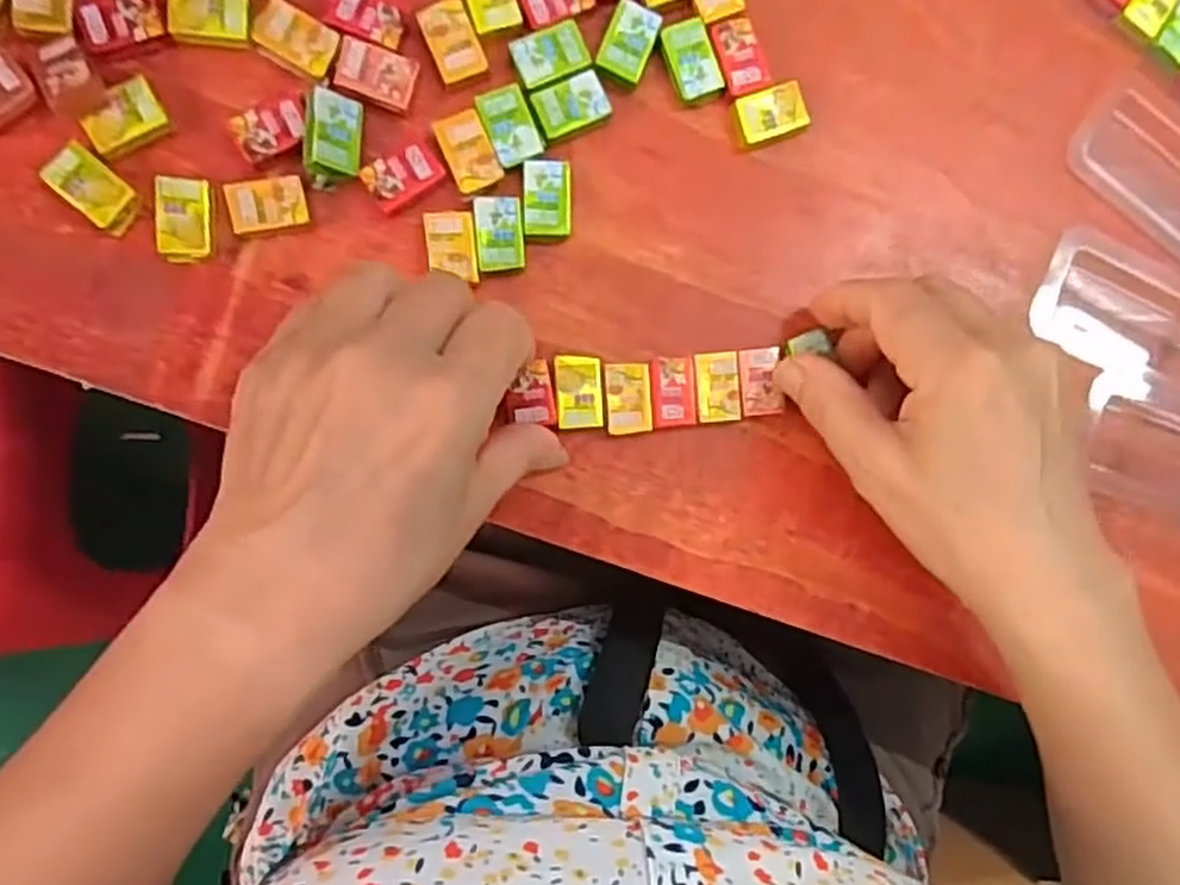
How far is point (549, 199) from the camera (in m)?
0.29
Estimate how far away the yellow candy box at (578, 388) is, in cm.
30.3
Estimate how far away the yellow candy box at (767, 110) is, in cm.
30.2
